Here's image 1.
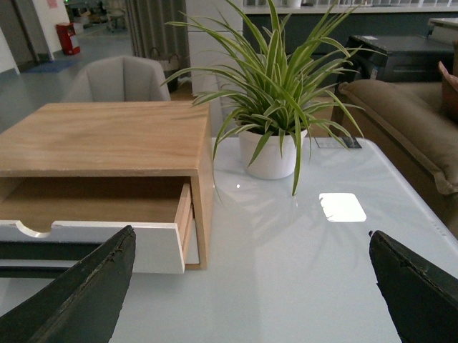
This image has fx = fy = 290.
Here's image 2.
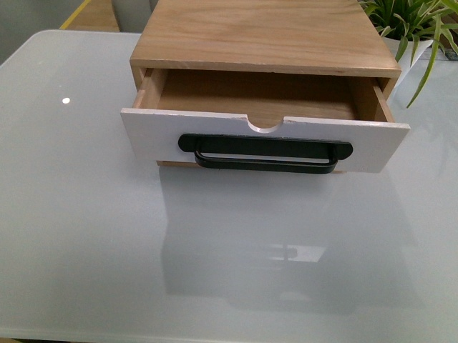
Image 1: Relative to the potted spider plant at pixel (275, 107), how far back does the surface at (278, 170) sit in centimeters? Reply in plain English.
Roughly 11.7 centimeters farther from the camera.
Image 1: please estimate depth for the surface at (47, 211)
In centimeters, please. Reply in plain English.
I'd say 42.6 centimeters.
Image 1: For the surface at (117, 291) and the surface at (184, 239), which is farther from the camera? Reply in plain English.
It would be the surface at (184, 239).
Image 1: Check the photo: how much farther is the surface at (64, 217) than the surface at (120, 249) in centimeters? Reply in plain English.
Close to 33.1 centimeters.
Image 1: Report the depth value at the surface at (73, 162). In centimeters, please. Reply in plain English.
Estimated at 38.7 centimeters.
